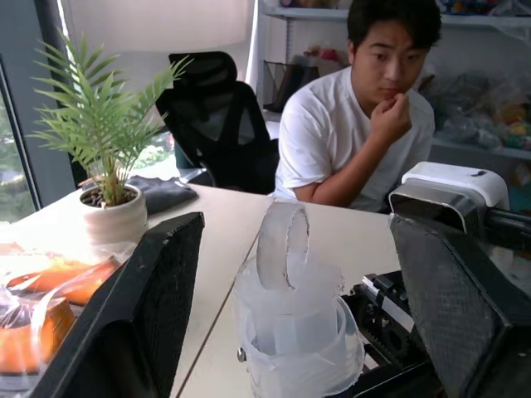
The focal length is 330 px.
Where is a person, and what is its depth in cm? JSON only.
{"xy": [365, 133], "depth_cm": 84.5}
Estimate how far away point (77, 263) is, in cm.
33.0
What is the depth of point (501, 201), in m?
0.127
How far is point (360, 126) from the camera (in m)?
0.842
